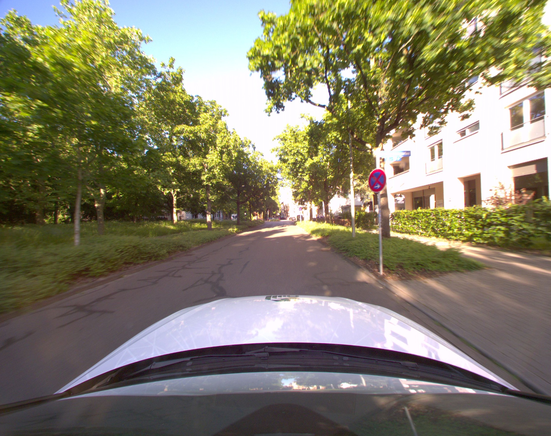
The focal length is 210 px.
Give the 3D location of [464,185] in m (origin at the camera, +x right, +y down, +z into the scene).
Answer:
(12.44, -2.11, 13.89)

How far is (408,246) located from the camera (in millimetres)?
6262

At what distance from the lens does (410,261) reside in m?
5.40

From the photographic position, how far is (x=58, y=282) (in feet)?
15.2

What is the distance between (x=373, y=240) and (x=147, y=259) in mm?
8451

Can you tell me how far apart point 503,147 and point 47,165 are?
19.1m

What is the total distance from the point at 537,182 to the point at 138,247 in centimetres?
1990

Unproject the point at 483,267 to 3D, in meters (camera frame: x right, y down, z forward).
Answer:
(5.20, 1.26, 5.25)

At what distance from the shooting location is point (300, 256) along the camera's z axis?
792cm

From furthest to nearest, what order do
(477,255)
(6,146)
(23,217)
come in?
(23,217), (477,255), (6,146)

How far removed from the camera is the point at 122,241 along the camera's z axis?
23.0ft

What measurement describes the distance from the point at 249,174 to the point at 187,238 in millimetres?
12784

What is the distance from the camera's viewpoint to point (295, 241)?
13.1m

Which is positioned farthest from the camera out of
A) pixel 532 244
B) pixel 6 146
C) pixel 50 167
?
pixel 532 244

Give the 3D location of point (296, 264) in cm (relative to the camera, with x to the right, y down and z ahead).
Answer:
(55, 152, 663)

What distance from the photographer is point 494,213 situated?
7501mm

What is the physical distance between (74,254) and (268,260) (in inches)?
217

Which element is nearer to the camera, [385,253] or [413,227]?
[385,253]

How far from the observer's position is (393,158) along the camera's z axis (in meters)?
5.31

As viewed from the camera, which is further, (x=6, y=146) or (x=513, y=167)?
(x=513, y=167)

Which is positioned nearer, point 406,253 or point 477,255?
point 406,253

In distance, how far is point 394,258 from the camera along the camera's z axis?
219 inches

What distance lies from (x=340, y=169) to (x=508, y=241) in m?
12.1
